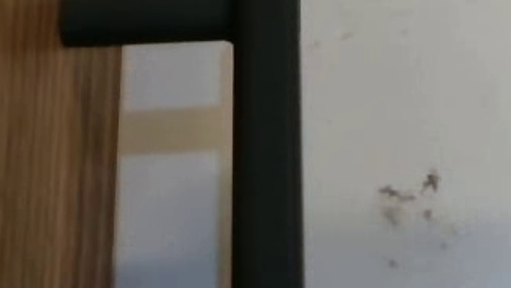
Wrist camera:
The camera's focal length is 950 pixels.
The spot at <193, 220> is 0 inches above the table.
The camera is 10 inches above the table.
